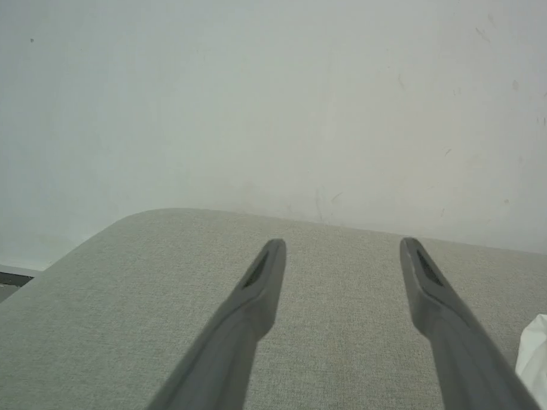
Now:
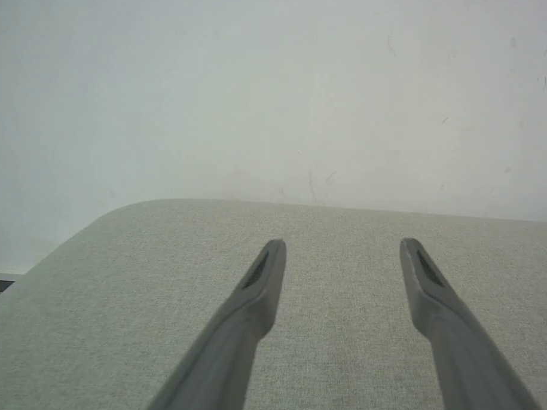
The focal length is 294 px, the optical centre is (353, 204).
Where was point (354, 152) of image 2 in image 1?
[360, 175]
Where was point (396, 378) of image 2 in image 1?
[388, 390]
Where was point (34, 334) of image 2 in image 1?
[58, 326]
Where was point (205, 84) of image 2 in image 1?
[227, 104]
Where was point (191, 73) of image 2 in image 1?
[214, 93]
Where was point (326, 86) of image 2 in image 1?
[338, 113]
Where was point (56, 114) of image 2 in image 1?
[84, 121]
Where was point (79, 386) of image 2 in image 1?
[98, 376]
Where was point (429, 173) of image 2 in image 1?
[431, 199]
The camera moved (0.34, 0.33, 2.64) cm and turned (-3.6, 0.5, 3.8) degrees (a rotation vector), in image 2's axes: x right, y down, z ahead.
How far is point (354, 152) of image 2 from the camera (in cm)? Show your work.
In image 1: (360, 175)
Lens distortion: small
Corrected for the turn = (360, 175) rotated by (3.6, -0.5, -3.8) degrees = (355, 156)
Disparity in y = 156 − 152 = 4 px, too small to triangulate
Depth by eye ≈ 56.4 cm
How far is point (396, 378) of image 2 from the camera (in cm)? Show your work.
In image 1: (388, 390)
Lens distortion: small
Corrected for the turn = (388, 390) rotated by (3.6, -0.5, -3.8) degrees = (395, 362)
Disparity in y = 362 − 378 = -16 px
Pixels from centre = 362 − 204 = 158 px
Depth = (focal length × move down − pixels from centre × move ahead) ÷ disparity = (294 × 0.33 − 158 × 2.64) ÷ (-16) = (97.02 − 417.12) ÷ (-16) = -320.1 ÷ (-16) = 20.0 cm
